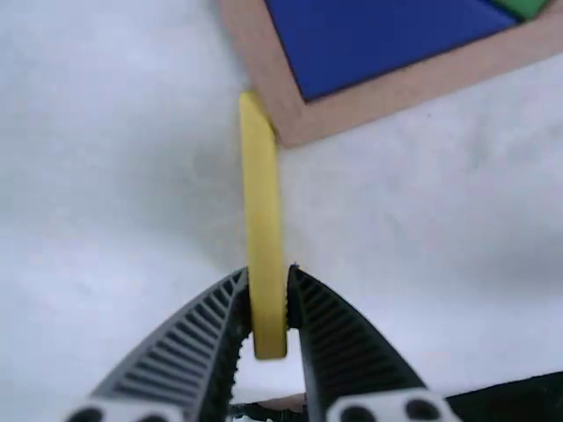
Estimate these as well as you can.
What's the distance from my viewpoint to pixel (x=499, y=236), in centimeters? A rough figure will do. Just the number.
14
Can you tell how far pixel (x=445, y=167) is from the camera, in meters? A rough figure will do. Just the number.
0.12
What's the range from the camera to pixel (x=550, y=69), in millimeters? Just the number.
97
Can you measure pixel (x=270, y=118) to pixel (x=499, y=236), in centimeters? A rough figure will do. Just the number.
9
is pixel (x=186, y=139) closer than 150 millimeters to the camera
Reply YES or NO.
YES.
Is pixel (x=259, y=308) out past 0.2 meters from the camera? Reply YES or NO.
NO.
